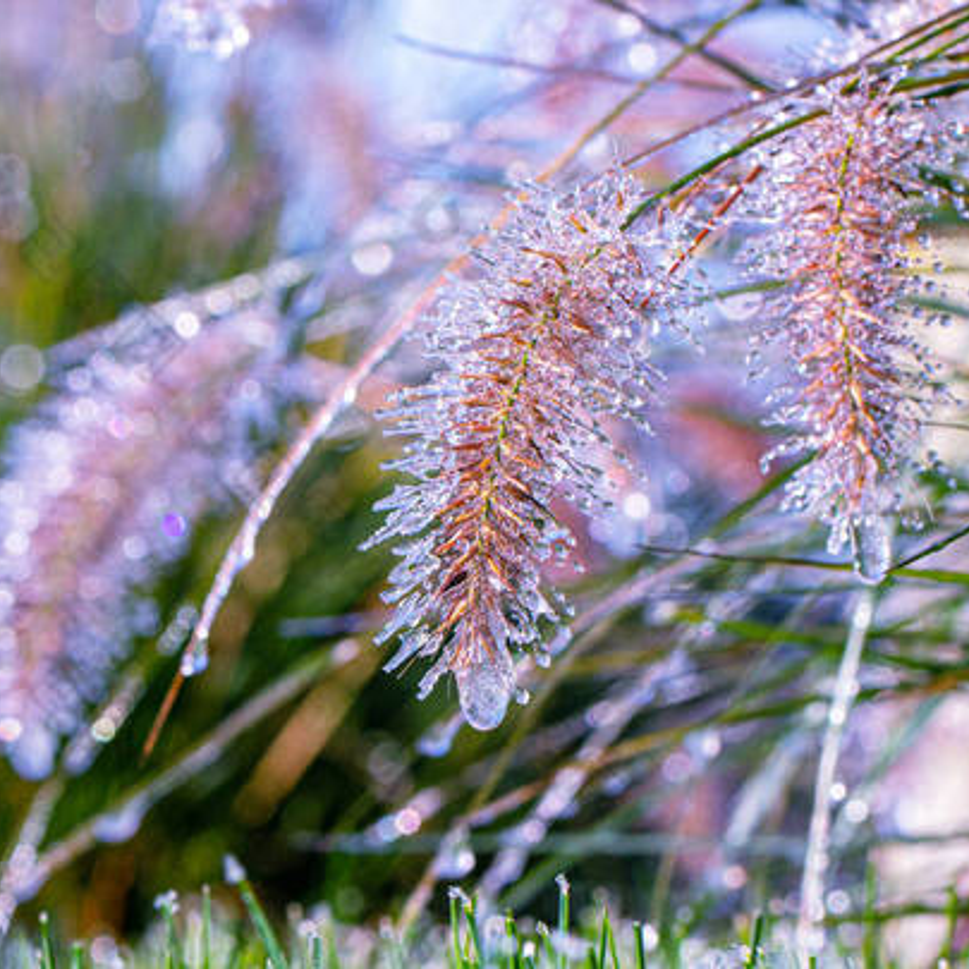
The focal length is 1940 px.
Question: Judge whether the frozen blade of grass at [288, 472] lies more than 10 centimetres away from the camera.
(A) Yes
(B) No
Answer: (A) Yes

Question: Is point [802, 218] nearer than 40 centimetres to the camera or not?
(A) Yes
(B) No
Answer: (A) Yes

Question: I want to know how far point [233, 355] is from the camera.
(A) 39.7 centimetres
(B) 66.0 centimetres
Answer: (A) 39.7 centimetres

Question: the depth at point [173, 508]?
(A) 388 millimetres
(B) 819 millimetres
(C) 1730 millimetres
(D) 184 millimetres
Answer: (A) 388 millimetres

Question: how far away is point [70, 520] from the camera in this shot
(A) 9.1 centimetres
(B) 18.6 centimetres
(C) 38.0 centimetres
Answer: (C) 38.0 centimetres

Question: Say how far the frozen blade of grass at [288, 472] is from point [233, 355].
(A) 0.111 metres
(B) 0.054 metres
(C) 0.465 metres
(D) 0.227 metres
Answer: (A) 0.111 metres

